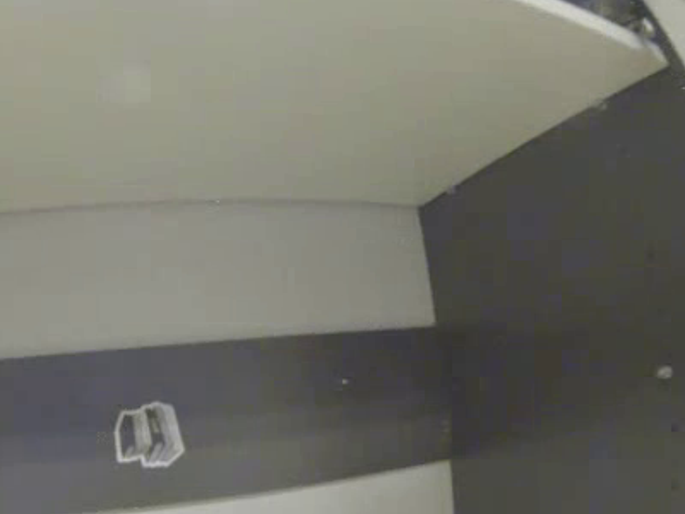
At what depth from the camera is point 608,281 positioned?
27.7 centimetres

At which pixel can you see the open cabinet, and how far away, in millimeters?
[117, 278], 352 millimeters

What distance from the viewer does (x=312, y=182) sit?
1.292 feet

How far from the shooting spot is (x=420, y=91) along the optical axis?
28.7cm

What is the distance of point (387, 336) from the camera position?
1.336ft

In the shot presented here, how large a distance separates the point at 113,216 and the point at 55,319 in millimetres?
92

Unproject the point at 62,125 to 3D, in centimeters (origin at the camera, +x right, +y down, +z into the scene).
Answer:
(-14.3, -8.7, 25.9)

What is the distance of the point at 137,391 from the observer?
0.33m

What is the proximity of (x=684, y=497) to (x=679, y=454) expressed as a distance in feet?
0.08

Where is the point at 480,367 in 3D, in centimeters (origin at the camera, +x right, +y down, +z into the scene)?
(10.0, 8.6, 37.6)

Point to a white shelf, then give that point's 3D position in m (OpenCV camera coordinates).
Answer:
[117,74], at (-0.100, -0.102, 0.229)

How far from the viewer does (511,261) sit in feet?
1.17

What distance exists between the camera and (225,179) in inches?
14.50

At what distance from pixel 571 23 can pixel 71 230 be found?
0.34 metres

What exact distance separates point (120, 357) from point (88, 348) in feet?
0.08

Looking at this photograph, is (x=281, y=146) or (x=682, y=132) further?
(x=281, y=146)

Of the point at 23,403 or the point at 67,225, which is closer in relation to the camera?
the point at 23,403

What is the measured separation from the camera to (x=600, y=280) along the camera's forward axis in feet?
0.93

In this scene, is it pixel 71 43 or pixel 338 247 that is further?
pixel 338 247
